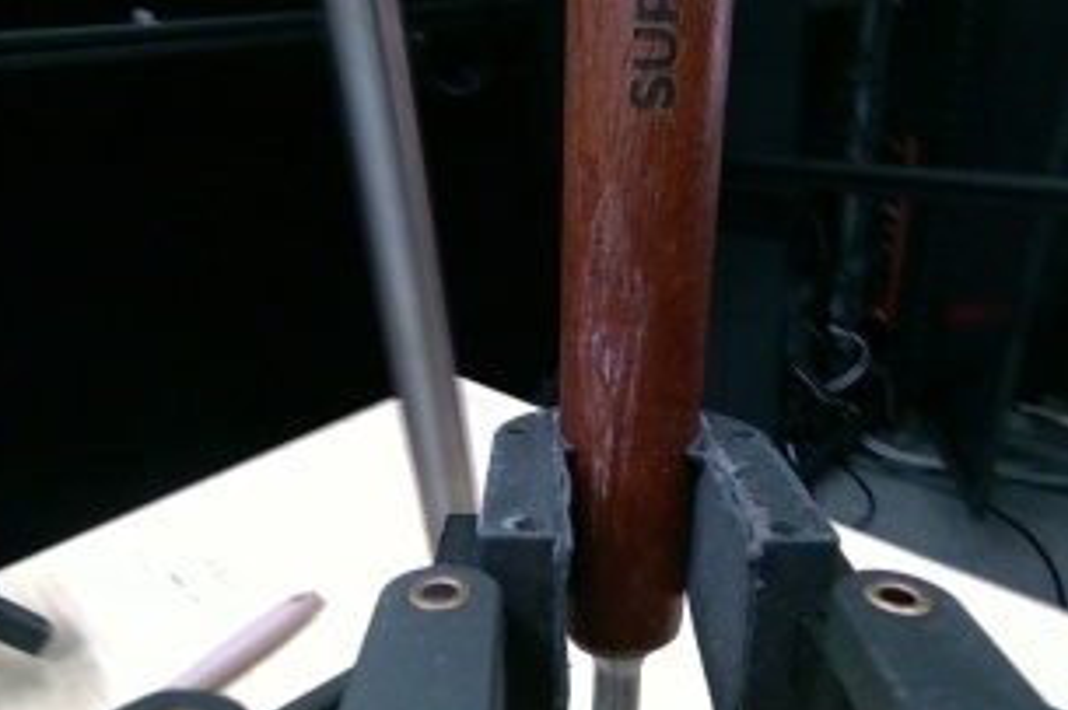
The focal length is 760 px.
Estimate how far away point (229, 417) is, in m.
1.250
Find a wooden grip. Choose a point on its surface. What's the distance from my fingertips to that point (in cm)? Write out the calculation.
Where the fingertips would meet: at (608, 460), depth ≈ 11.2 cm
Wooden grip: at (646, 40), depth ≈ 7.8 cm
Ahead = object depth − fingertip depth = 7.8 − 11.2 = -3.4 cm
Right of the fingertips ≈ 0.1 cm
Down from the fingertips ≈ -4.5 cm
Straight-line distance = √(ahead² + right² + down²) = √((-3.4)² + 0.1² + (-4.5)²) = 5.6 cm
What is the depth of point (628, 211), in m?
0.081
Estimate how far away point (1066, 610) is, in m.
1.339
